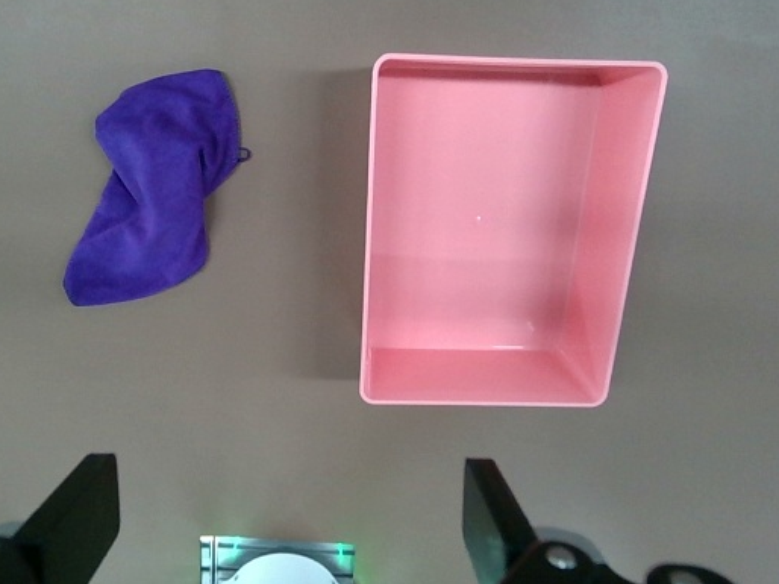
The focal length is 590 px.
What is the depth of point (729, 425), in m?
0.69
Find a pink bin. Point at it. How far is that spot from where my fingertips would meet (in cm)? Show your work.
Where the fingertips would meet: at (297, 469), depth ≈ 16.4 cm
Pink bin: at (508, 163), depth ≈ 59.2 cm
Forward = object depth - fingertip depth = 59.2 - 16.4 = 42.8 cm
Right of the fingertips ≈ 18.5 cm
Down from the fingertips ≈ -15.3 cm
Total distance = √(forward² + right² + down²) = √(42.8² + 18.5² + (-15.3)²) = 49.1 cm
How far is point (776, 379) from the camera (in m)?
0.68
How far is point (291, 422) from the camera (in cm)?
69.1
